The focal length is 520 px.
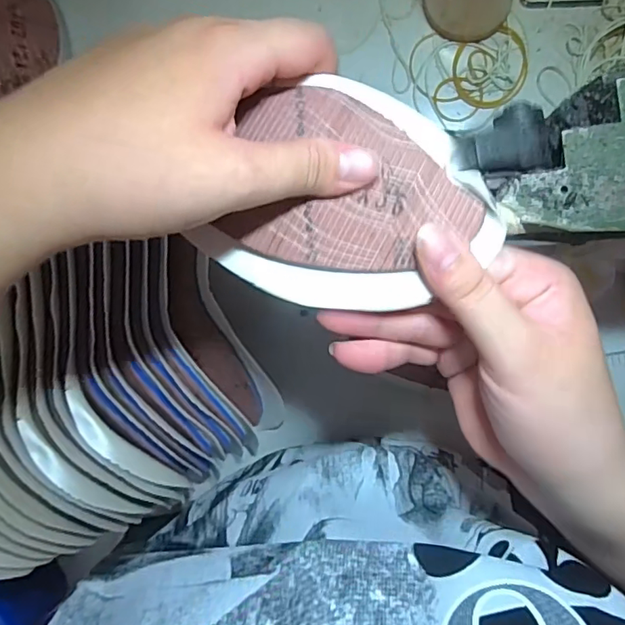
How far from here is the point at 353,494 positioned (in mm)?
342

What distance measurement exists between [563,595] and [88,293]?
327 millimetres

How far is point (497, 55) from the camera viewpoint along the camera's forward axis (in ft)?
1.136

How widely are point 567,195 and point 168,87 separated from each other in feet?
0.512

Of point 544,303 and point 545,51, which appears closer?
point 544,303

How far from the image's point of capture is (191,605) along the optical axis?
242 mm

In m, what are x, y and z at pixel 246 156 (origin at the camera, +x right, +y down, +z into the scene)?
(-0.021, -0.052, 0.169)

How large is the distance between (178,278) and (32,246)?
20.7cm

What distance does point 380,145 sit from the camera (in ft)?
0.655

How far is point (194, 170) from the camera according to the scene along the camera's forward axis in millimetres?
162

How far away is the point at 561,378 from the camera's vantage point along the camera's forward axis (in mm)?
186

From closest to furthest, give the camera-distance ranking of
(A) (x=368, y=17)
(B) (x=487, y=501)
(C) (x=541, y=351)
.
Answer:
(C) (x=541, y=351), (B) (x=487, y=501), (A) (x=368, y=17)

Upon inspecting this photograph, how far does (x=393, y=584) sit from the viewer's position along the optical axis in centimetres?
24.0

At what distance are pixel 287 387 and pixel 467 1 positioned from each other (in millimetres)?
321

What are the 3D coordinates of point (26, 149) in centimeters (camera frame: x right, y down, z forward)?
(-8.2, -4.9, 15.8)

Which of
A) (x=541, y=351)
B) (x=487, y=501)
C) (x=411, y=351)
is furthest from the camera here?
(x=487, y=501)

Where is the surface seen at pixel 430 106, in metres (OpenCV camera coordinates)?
(0.090, -0.158, 0.365)

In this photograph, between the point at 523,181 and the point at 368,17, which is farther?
the point at 368,17

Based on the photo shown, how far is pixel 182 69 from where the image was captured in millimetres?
164

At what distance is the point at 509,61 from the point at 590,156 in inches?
7.94

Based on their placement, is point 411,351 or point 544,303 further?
point 411,351

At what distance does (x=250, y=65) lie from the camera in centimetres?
17.4

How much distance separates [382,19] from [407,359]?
27.4 centimetres
